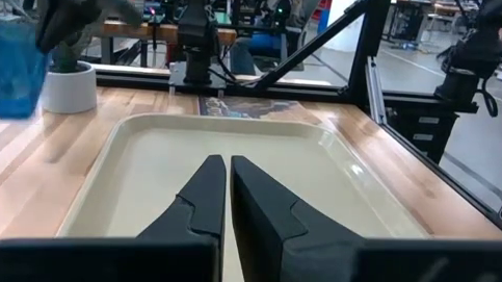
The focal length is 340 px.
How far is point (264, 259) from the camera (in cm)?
6.9
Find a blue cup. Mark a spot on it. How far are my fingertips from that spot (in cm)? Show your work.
Where the fingertips would meet: pixel (235, 173), depth ~ 11.0 cm
Blue cup: pixel (12, 62), depth ~ 43.8 cm
Ahead = object depth - fingertip depth = 43.8 - 11.0 = 32.8 cm
Right of the fingertips ~ -26.0 cm
Down from the fingertips ~ -8.6 cm
Straight-line distance = sqrt(ahead**2 + right**2 + down**2) = sqrt(32.8**2 + (-26.0)**2 + (-8.6)**2) = 42.7 cm
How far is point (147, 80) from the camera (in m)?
0.769
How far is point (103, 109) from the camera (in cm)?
63.6
